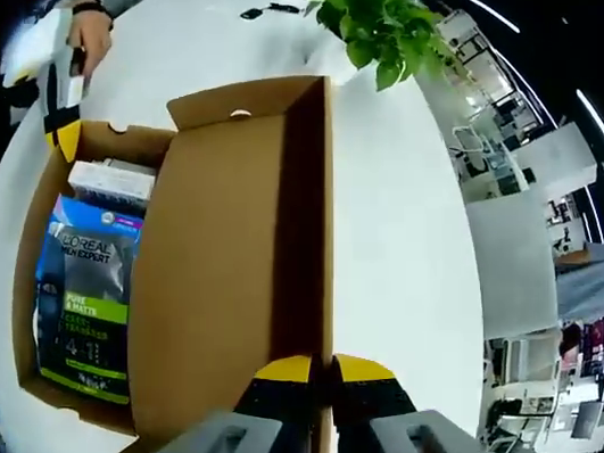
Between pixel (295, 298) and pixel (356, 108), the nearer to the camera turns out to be pixel (295, 298).
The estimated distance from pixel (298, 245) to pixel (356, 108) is 20.0 in.
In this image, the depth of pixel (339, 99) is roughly 20.4 in.
